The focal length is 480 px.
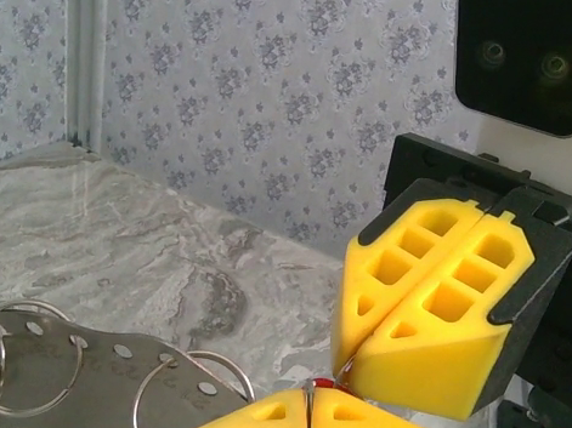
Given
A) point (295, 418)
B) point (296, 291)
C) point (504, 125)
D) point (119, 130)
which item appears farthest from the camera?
point (119, 130)

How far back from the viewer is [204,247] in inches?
24.83

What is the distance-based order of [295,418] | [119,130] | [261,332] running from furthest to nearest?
[119,130], [261,332], [295,418]

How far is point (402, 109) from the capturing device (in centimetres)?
65.4

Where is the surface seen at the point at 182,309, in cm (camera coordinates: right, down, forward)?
(-11.3, 10.5, 52.0)

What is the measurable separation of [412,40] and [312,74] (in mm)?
142

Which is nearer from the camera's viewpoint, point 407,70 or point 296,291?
point 296,291

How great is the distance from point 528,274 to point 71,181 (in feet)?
2.235

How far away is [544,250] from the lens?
0.425 feet

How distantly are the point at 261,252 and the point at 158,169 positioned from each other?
0.976 feet

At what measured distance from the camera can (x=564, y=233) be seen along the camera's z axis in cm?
13.3

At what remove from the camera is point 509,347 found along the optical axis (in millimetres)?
122

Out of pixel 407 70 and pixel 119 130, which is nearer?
pixel 407 70

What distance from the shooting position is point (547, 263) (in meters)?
0.126

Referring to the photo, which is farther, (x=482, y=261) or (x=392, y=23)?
(x=392, y=23)

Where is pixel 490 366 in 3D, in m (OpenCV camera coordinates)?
(0.052, 0.039, 0.117)

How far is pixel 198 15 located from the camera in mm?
712

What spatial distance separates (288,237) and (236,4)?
0.358 meters

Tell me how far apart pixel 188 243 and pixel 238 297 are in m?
0.117

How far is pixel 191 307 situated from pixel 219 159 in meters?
0.325

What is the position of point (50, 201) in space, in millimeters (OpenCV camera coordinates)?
(-309, -15, 634)

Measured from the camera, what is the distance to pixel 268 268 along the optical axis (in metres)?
0.624

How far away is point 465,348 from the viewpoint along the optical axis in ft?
0.372
